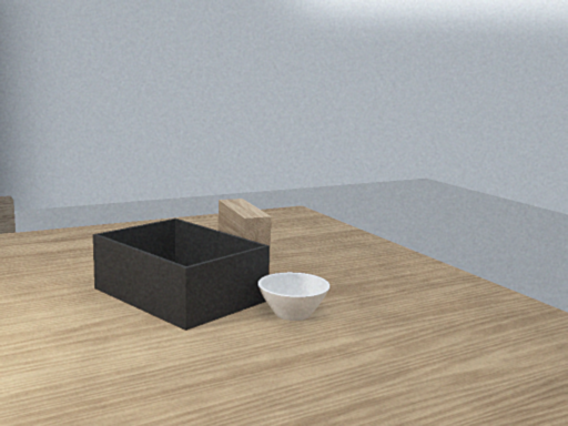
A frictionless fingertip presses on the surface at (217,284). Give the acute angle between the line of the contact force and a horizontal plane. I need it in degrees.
0
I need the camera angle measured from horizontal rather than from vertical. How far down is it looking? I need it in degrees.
13
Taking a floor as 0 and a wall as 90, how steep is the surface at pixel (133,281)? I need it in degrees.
90
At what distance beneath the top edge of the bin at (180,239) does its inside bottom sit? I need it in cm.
7.4
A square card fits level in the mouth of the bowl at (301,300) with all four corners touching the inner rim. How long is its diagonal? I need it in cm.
8.5
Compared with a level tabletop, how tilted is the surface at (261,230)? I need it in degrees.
90
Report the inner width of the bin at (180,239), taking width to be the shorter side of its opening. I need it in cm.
13.4
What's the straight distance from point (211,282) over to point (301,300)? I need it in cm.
11.2
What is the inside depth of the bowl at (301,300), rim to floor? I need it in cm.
3.7
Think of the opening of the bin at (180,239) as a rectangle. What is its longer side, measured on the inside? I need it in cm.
18.8
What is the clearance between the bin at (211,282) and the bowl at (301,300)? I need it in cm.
0.6
